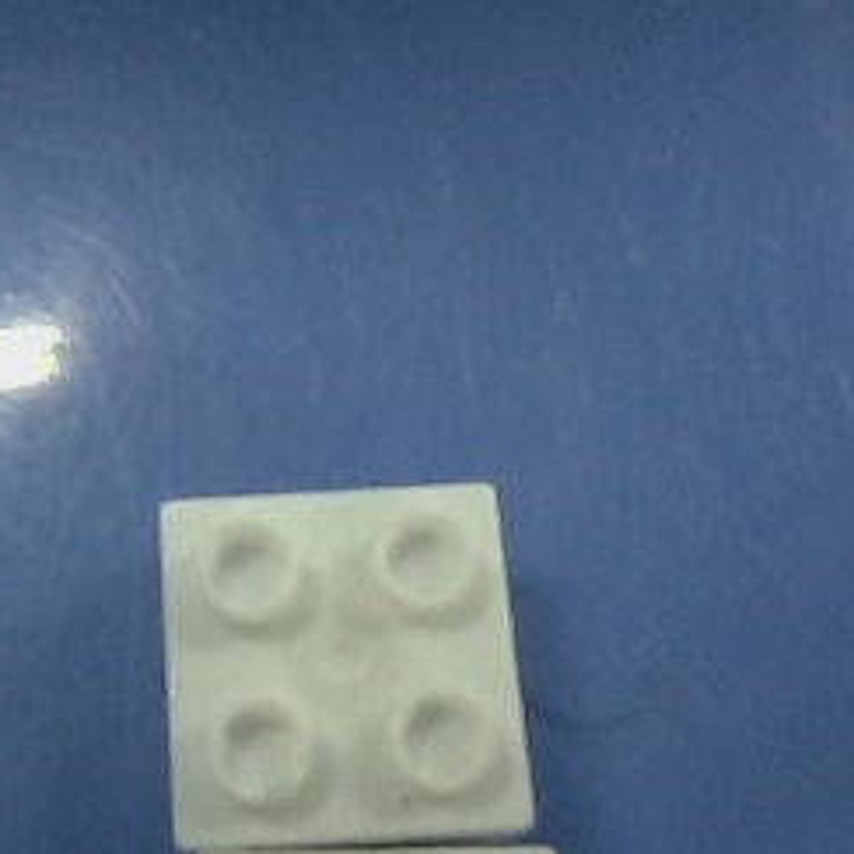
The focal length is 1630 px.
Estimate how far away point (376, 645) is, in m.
0.147
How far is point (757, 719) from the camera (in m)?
0.167
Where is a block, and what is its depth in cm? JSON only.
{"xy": [337, 628], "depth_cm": 14.8}
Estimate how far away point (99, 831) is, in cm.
16.2
